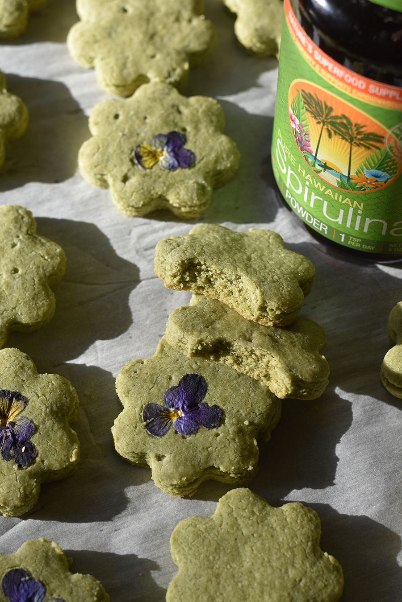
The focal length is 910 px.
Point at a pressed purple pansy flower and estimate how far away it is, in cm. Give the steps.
Pixel: (182, 409)
Opposite edges: (144, 421), (218, 406)
Size in pixels = √((218 - 144)² + (421 - 406)²) = 76 px
Actual size ≈ 2.9 cm
Depth = focal length × actual size / size in pixels = 910 × 2.9 / 76 = 34.7 cm
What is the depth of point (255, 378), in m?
0.351
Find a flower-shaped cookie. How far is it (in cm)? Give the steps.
Pixel: (191, 419)
Opposite edges: (120, 400), (267, 439)
Size in pixels = √((267 - 120)² + (439 - 400)²) = 152 px
Actual size ≈ 5.8 cm
Depth = focal length × actual size / size in pixels = 910 × 5.8 / 152 = 34.7 cm
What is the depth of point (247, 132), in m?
0.429
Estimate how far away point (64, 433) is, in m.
0.347
